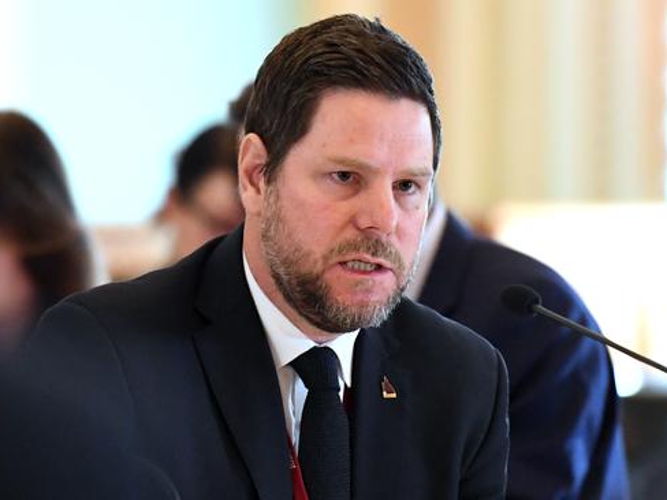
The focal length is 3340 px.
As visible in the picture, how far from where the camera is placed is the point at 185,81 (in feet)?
42.3

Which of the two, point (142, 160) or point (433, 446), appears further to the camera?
point (142, 160)

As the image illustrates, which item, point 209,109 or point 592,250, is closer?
point 592,250

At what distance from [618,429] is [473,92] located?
6300 mm

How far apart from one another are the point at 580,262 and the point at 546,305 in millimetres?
4571

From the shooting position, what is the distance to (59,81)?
13019 millimetres

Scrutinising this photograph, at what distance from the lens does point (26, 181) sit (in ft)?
21.6

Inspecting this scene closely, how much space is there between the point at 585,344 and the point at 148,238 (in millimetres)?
6903

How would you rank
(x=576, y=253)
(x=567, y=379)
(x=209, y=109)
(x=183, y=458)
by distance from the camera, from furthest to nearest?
1. (x=209, y=109)
2. (x=576, y=253)
3. (x=567, y=379)
4. (x=183, y=458)

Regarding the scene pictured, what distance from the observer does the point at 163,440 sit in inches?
173

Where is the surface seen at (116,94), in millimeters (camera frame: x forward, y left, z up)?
(12956, 841, 603)

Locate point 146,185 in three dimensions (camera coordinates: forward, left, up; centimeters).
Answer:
(1313, 73, 26)

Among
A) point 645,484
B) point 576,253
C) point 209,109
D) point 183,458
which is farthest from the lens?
point 209,109

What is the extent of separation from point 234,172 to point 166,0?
4846 millimetres

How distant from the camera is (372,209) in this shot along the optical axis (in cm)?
437

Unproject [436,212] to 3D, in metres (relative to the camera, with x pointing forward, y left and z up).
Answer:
(6.52, -0.20, 0.07)

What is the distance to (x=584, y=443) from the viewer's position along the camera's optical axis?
586 centimetres

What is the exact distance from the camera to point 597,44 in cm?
1193

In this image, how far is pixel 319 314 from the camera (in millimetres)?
4481

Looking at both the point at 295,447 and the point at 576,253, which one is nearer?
the point at 295,447

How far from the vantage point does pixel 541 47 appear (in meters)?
12.1

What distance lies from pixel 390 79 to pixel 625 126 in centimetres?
753

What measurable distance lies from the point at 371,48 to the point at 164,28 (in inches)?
333
